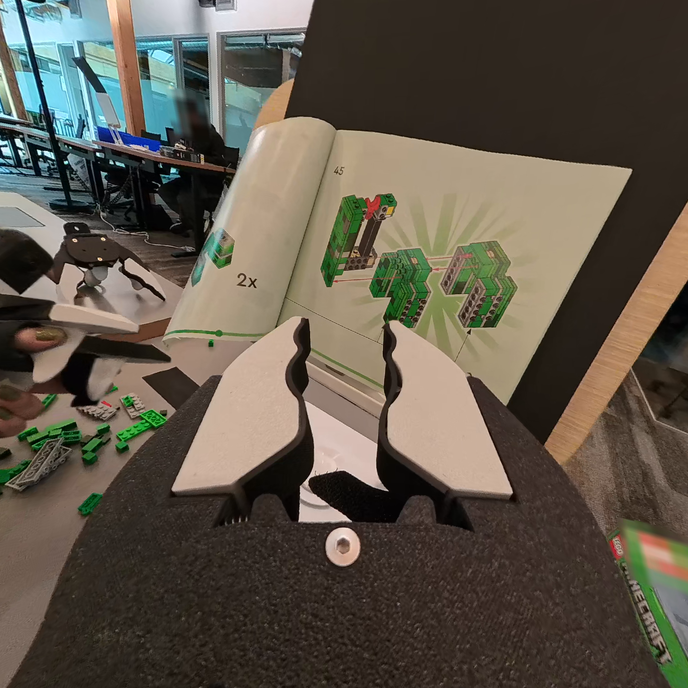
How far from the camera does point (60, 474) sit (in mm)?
295

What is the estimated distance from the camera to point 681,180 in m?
0.15

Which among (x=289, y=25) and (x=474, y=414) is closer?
(x=474, y=414)

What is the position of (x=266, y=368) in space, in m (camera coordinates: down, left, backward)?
(0.008, 0.025, -0.095)

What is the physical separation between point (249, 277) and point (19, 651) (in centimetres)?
29.3

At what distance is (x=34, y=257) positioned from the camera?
28.3 centimetres

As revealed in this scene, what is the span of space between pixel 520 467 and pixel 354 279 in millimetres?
184

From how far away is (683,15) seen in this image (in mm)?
143

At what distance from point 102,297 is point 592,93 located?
712mm

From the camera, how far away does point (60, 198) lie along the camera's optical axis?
389.8 cm

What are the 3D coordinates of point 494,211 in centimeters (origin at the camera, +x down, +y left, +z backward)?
(-8.4, -9.5, -18.5)

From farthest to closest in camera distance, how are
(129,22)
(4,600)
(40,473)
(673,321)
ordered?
(129,22) → (673,321) → (40,473) → (4,600)

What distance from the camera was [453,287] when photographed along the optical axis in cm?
19.8

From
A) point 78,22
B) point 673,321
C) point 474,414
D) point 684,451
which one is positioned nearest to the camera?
point 474,414

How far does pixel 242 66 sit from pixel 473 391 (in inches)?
238.59

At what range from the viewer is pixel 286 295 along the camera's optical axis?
260mm

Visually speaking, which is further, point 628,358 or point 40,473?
point 40,473

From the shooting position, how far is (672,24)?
0.14 metres

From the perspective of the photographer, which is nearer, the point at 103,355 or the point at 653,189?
the point at 653,189

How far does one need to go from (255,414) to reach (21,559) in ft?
1.05

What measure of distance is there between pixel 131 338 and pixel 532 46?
1.925 ft

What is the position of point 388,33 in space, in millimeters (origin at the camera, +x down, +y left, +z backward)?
(-223, -32, -211)

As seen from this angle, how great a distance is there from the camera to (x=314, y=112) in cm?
24.5
